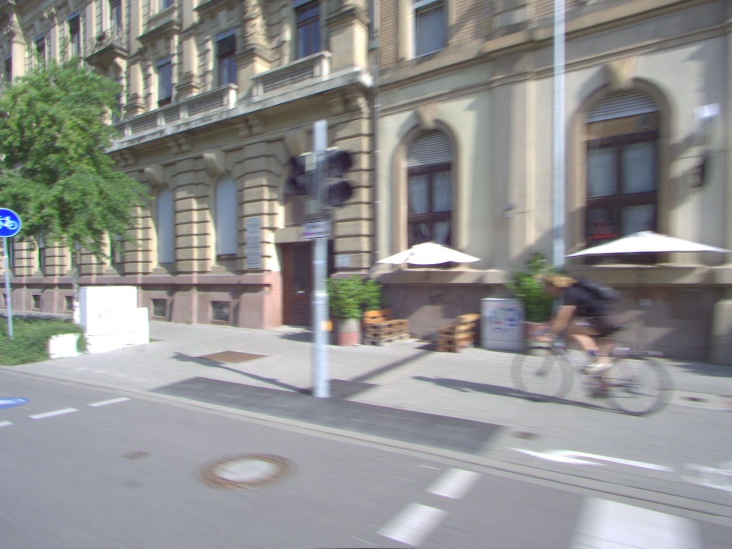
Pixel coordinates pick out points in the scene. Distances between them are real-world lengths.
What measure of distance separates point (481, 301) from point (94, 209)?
999 cm

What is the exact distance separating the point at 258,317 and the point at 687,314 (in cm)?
1056

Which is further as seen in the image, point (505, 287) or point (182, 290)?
point (182, 290)

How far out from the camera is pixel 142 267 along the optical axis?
56.5ft

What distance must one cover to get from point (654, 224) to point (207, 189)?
12910 millimetres

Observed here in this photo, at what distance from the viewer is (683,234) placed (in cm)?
817

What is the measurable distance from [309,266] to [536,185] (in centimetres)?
679

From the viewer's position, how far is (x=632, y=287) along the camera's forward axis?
28.1ft

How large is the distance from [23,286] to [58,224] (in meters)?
16.7

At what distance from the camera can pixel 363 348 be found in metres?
9.84

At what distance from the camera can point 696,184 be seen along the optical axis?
8.07 meters

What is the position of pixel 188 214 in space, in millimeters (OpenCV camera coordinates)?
(-6149, -1984, 15591)

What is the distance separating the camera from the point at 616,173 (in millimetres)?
8902

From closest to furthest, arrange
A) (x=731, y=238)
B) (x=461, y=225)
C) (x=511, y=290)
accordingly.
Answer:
1. (x=731, y=238)
2. (x=511, y=290)
3. (x=461, y=225)

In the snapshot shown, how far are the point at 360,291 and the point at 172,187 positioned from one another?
987 cm

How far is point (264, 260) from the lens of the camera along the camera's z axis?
44.5 feet

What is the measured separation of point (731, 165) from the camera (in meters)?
7.81

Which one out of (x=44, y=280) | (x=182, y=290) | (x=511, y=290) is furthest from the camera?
(x=44, y=280)

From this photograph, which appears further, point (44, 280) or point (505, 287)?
point (44, 280)

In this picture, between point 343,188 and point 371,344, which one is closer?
point 343,188

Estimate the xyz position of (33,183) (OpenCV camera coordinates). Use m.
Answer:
(-7.91, -2.09, 10.69)

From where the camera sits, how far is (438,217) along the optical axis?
11.0 metres

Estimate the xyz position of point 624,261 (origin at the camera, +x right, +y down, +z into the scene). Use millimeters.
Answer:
(5050, -238, 8800)
